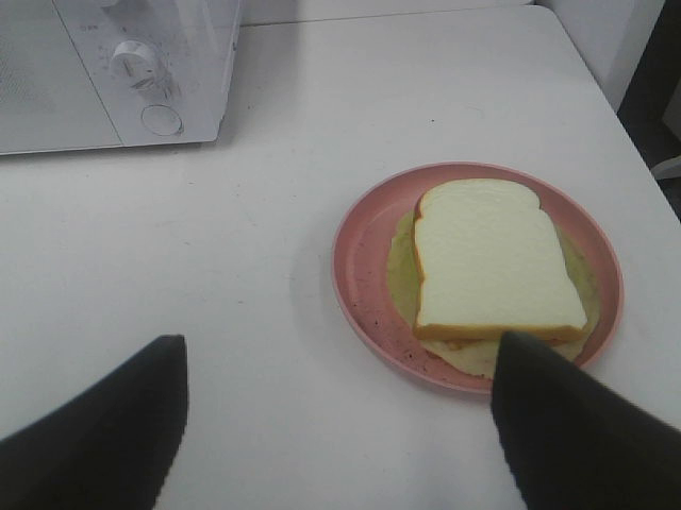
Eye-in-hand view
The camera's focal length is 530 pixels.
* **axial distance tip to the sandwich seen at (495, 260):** 238mm
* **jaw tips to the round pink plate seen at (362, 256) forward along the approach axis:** 292mm
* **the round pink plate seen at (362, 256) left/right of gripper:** Right
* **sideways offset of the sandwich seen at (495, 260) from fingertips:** 113mm to the right
